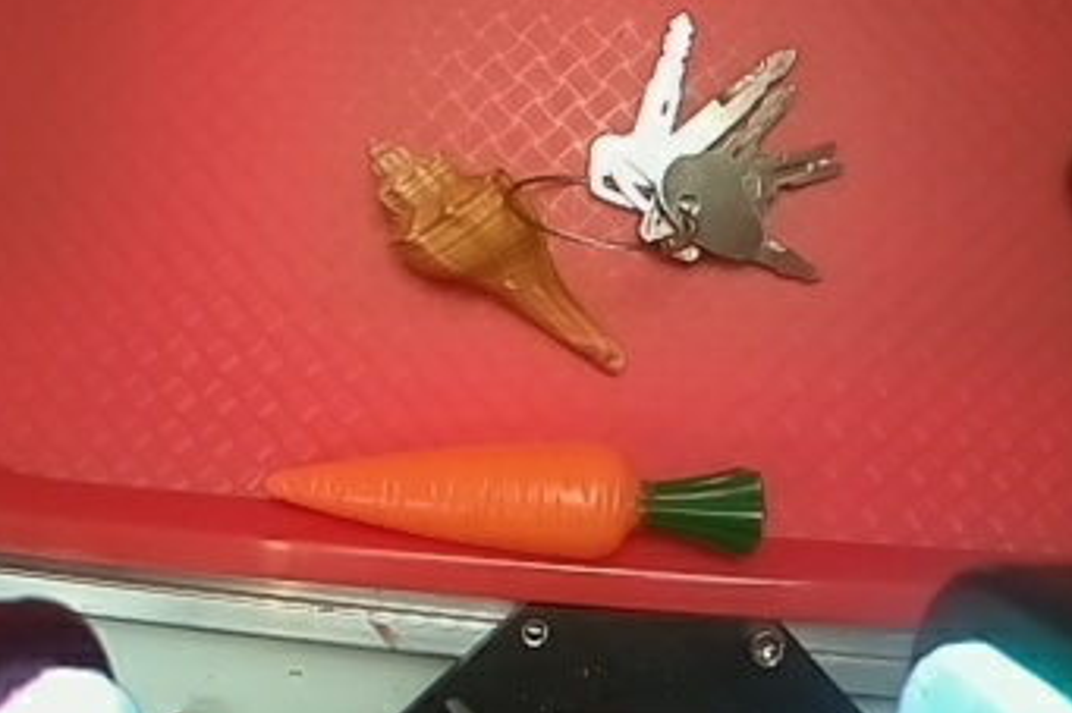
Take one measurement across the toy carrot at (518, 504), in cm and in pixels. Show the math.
Real span ~ 2.6 cm
Edge pixels: (518, 447), (518, 551)
Apparent span = 551 - 447 = 104 px
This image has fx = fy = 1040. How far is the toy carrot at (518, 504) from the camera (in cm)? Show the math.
Distance = focal length * real span / apparent span = 1040 * 2.6 / 104 = 26.0 cm
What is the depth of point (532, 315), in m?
0.282
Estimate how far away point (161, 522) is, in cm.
27.5
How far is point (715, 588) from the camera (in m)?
0.263
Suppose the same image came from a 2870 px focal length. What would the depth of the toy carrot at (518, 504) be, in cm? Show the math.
Distance = focal length * real span / apparent span = 2870 * 2.6 / 104 = 71.8 cm
